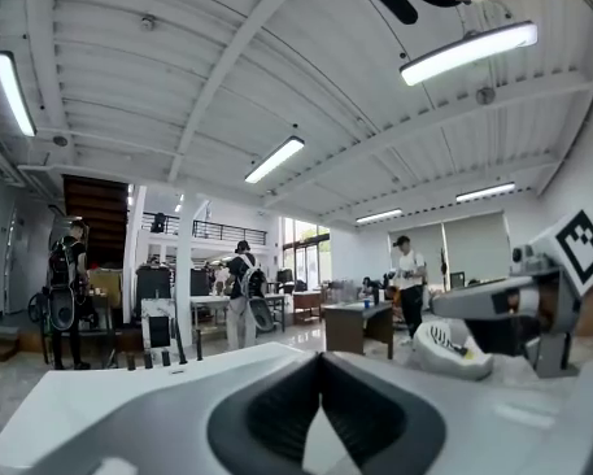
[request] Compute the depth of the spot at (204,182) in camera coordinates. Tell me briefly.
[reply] About 3.30 m.
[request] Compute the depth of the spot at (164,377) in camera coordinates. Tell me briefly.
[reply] About 0.76 m.
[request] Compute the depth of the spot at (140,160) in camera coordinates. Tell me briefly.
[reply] About 2.49 m.
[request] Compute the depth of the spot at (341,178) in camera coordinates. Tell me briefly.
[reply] About 3.36 m.
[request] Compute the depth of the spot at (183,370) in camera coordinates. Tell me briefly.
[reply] About 0.86 m.
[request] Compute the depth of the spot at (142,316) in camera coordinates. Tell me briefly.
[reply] About 2.05 m.
